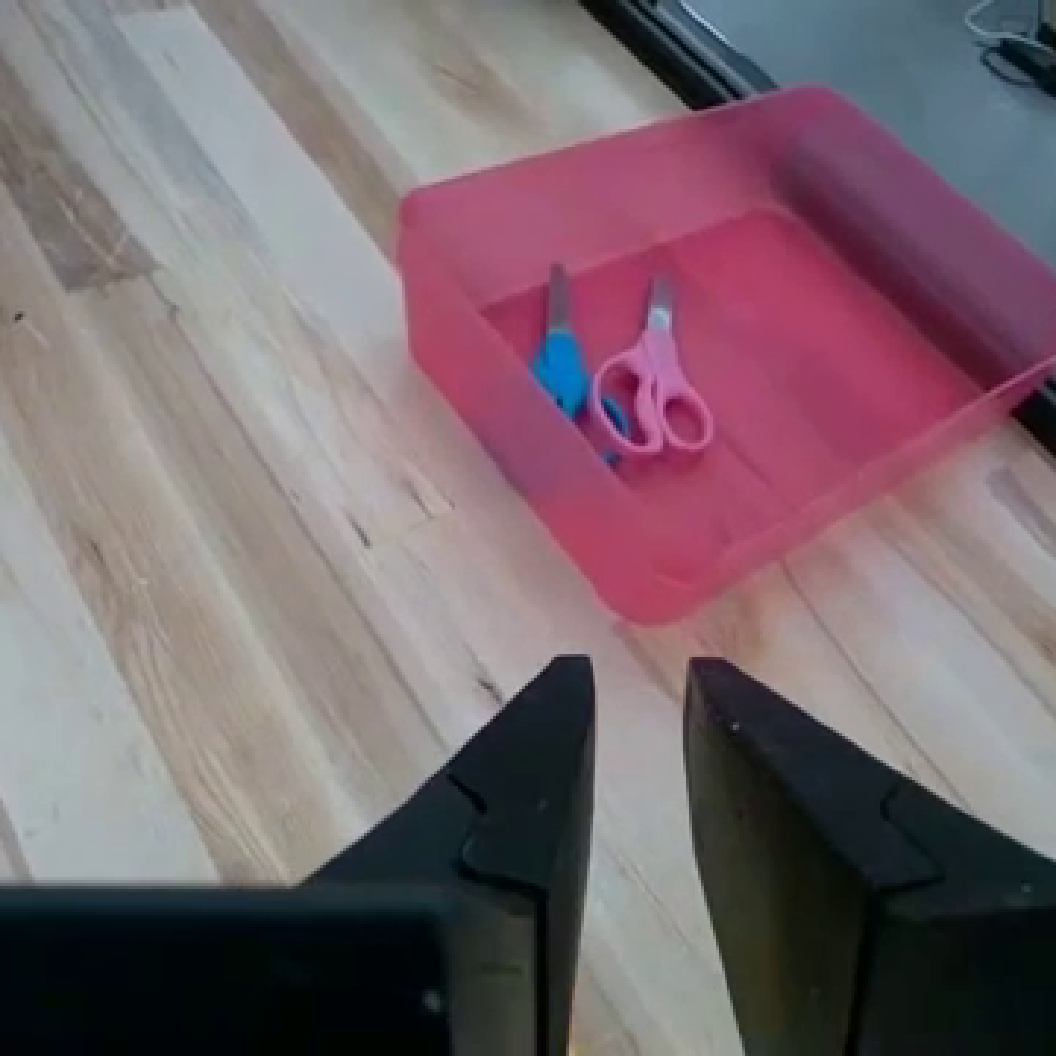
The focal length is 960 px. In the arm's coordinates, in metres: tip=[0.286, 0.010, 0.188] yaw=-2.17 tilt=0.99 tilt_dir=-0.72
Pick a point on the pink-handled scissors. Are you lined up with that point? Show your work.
Pink-handled scissors: at (673, 415)
Where the gripper would land if lowered vertically: (461, 1006)
Error right in the picture: about 0.078 m
Error up in the picture: about 0.234 m
Picture right, in the arm's axes = (cos(yaw), sin(yaw)) = (cos(-2.17), sin(-2.17)) = (-0.564, -0.826)
Picture up, in the arm's axes = (-sin(yaw), cos(yaw)) = (0.826, -0.564)
Move = error right * picture right + error up * picture up = 0.078 * (-0.564, -0.826) + 0.234 * (0.826, -0.564) = (0.149, -0.196) m
Target = tip + move = (0.286, 0.010) + (0.149, -0.196) = (0.435, -0.186) m
Distance to move = sqrt(0.149^2 + (-0.196)^2) = 0.246 m
Lined up (within 0.02 m)? 0.246 >= 0.02, so no
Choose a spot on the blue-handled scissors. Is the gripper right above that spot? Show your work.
Blue-handled scissors: at (555, 350)
Where the gripper would land if lowered vertically: (461, 1006)
Error right in the picture: about 0.025 m
Error up in the picture: about 0.256 m
Picture right, in the arm's axes = (cos(yaw), sin(yaw)) = (cos(-2.17), sin(-2.17)) = (-0.564, -0.826)
Picture up, in the arm's axes = (-sin(yaw), cos(yaw)) = (0.826, -0.564)
Move = error right * picture right + error up * picture up = 0.025 * (-0.564, -0.826) + 0.256 * (0.826, -0.564) = (0.197, -0.165) m
Target = tip + move = (0.286, 0.010) + (0.197, -0.165) = (0.483, -0.155) m
Distance to move = sqrt(0.197^2 + (-0.165)^2) = 0.257 m
Lined up (within 0.02 m)? 0.257 >= 0.02, so no
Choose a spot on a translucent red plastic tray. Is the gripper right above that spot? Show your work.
Translucent red plastic tray: at (881, 321)
Where the gripper would land if lowered vertically: (461, 1006)
Error right in the picture: about 0.194 m
Error up in the picture: about 0.319 m
Picture right, in the arm's axes = (cos(yaw), sin(yaw)) = (cos(-2.17), sin(-2.17)) = (-0.564, -0.826)
Picture up, in the arm's axes = (-sin(yaw), cos(yaw)) = (0.826, -0.564)
Move = error right * picture right + error up * picture up = 0.194 * (-0.564, -0.826) + 0.319 * (0.826, -0.564) = (0.154, -0.340) m
Target = tip + move = (0.286, 0.010) + (0.154, -0.340) = (0.440, -0.330) m
Distance to move = sqrt(0.154^2 + (-0.340)^2) = 0.373 m
Lined up (within 0.02 m)? 0.373 >= 0.02, so no
